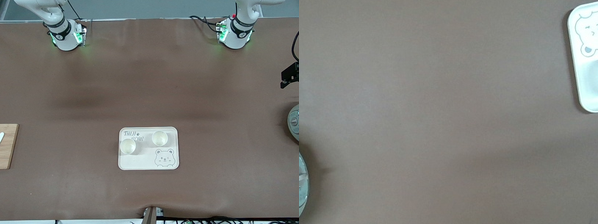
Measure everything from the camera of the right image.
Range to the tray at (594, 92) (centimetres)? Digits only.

62.3

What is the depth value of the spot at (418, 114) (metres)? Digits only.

0.603

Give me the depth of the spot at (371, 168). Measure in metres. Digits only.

0.597

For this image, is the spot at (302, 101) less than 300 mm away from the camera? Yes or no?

No.

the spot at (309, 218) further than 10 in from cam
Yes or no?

Yes.

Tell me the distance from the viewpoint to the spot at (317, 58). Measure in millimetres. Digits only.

588

